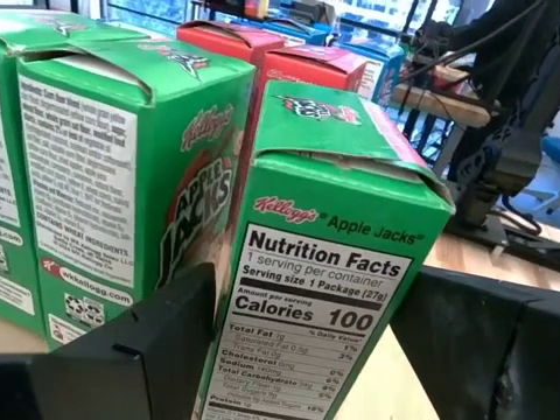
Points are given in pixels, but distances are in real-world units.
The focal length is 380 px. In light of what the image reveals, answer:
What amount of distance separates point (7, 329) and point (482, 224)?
0.681 meters

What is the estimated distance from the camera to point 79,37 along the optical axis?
11.6 centimetres

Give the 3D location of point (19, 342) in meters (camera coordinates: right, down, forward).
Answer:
(-0.111, 0.057, 0.154)

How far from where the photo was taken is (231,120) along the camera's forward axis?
0.138m

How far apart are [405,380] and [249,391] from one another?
328mm

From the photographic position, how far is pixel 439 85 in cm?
207.1

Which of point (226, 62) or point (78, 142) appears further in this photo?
point (226, 62)

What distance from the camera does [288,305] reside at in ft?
0.281

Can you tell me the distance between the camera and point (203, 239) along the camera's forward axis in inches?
5.89

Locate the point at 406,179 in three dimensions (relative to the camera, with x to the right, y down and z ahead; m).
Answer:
(0.025, -0.006, 0.077)

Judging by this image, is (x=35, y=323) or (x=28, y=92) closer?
(x=28, y=92)

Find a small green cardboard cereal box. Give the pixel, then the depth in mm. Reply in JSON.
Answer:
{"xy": [323, 268], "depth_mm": 80}

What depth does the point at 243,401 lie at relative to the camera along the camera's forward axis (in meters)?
0.105

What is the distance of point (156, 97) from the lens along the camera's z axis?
9.0 centimetres

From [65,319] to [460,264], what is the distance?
1.894 ft

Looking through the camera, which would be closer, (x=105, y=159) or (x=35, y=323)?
(x=105, y=159)

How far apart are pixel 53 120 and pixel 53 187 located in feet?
0.071

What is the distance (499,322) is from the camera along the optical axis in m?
0.062
